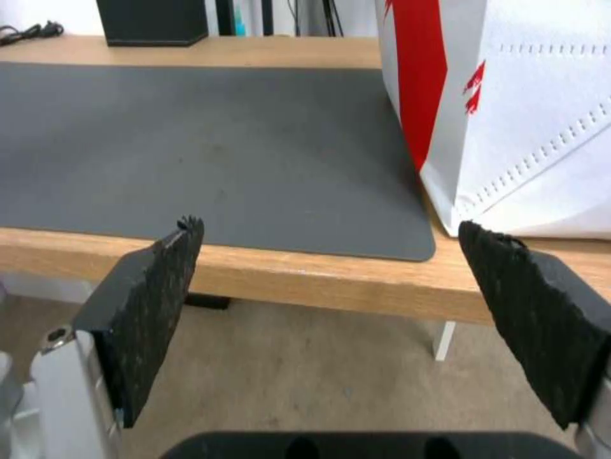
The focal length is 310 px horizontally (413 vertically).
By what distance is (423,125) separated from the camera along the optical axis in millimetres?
244

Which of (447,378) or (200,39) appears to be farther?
(447,378)

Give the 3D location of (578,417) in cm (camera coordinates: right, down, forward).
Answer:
(6.7, 3.4, 7.6)

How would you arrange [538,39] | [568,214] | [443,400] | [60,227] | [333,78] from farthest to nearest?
[443,400]
[333,78]
[60,227]
[568,214]
[538,39]

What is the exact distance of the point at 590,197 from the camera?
0.22 metres

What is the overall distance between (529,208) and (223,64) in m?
0.53

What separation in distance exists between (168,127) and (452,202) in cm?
33.7

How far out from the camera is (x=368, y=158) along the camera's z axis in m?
0.33

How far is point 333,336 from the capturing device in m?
1.18

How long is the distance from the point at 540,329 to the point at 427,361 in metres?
1.15

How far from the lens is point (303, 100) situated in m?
0.45

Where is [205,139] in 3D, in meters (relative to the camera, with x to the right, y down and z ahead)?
(-0.119, -0.082, 0.369)

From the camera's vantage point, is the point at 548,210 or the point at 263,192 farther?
the point at 263,192

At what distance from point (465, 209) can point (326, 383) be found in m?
0.93

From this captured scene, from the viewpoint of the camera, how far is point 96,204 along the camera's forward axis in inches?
11.38

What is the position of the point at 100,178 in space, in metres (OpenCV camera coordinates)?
(-0.212, -0.041, 0.318)

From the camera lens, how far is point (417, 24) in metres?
0.23

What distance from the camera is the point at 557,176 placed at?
0.713ft

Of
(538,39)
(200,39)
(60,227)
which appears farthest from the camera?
(200,39)

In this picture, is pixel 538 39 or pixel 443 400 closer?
pixel 538 39

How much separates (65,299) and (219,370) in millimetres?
832

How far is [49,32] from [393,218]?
1002mm

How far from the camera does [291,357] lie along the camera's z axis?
113.4 cm
